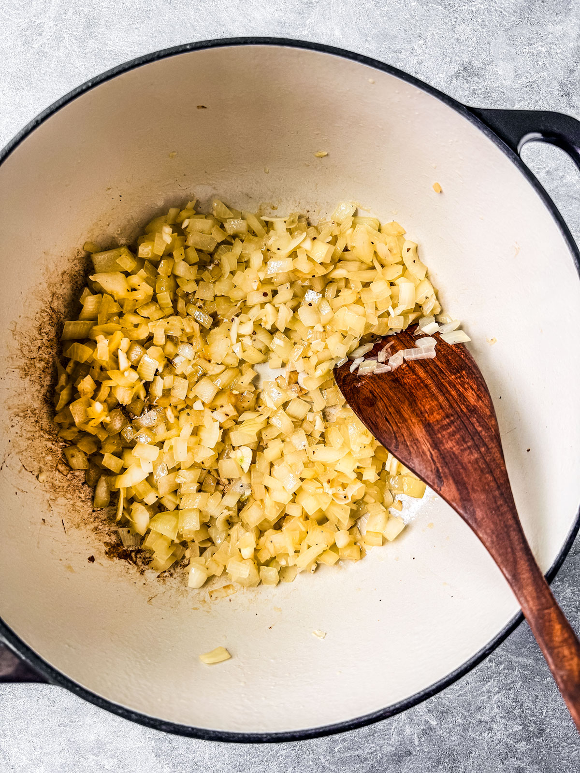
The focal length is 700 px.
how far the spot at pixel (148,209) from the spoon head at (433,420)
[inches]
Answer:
5.7
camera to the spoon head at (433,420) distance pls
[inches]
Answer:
10.0
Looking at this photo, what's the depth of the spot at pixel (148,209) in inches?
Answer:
11.4
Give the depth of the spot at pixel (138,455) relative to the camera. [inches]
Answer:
11.0
